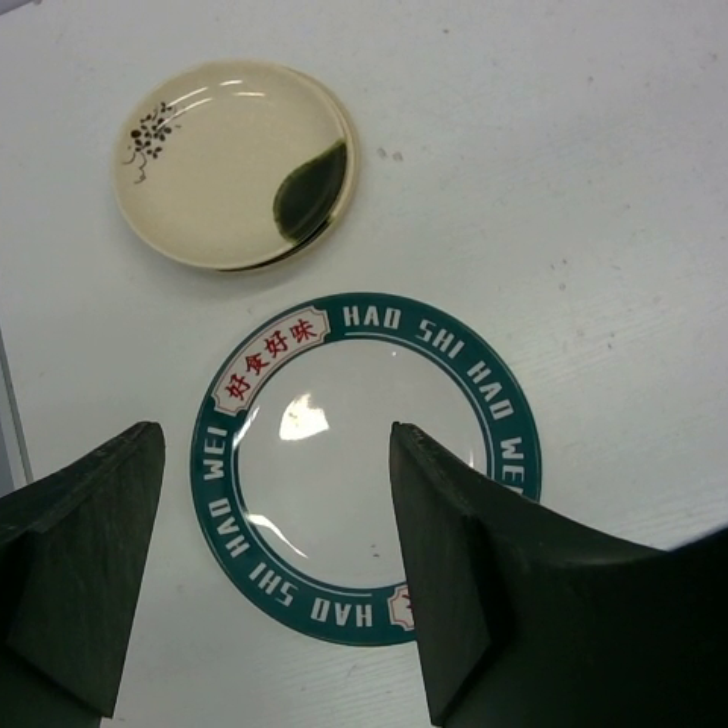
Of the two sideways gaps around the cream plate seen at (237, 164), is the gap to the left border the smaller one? Yes
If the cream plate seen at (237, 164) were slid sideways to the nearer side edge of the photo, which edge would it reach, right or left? Left
